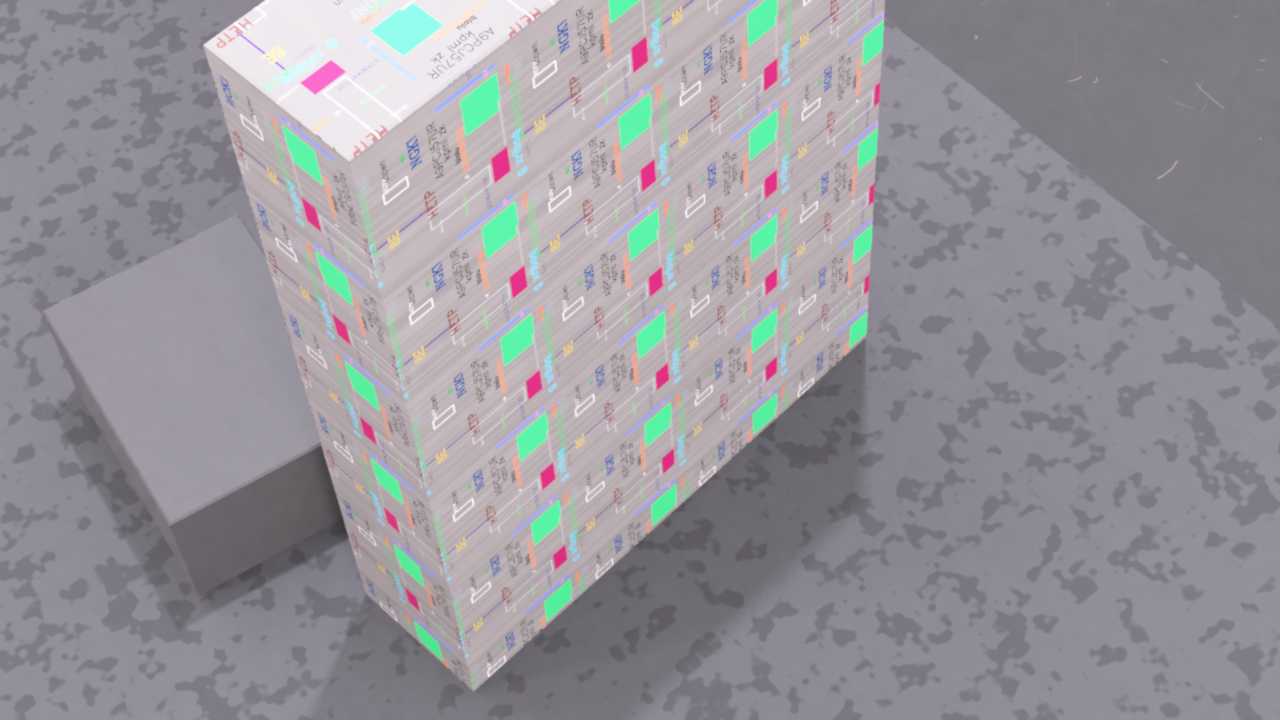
I need to know: is pixel (x=719, y=124) over 300 mm from the camera?
(a) No
(b) Yes
b
How far do you reckon pixel (x=719, y=124) is from pixel (x=642, y=369)?
(a) 50 mm
(b) 185 mm
(c) 26 mm
(d) 96 mm
d
Camera distance of the box at (x=202, y=401)?
(a) 2573 mm
(b) 819 mm
(c) 1452 mm
(d) 462 mm
b
